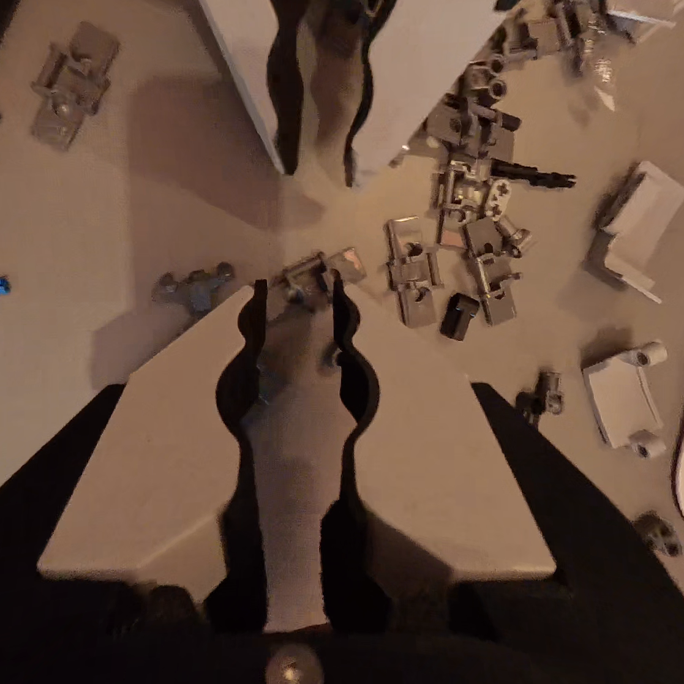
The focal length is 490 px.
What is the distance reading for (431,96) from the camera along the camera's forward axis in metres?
0.11

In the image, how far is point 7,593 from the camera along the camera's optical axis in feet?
0.19

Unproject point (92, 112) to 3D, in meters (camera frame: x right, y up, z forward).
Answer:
(-0.077, 0.070, 0.144)

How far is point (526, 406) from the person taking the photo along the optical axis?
7.31 inches

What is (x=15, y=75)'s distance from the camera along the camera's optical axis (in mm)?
140

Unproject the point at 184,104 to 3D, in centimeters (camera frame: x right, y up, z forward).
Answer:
(-5.1, 7.7, 15.4)

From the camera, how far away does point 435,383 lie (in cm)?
9.6

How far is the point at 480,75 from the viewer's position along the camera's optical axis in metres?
0.18

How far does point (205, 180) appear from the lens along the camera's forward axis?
0.16 meters

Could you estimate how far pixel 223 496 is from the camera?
71 mm

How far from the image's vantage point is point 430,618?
5.9 centimetres

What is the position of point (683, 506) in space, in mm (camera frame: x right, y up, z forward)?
(134, -65, 211)

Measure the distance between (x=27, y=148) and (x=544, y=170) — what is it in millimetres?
178
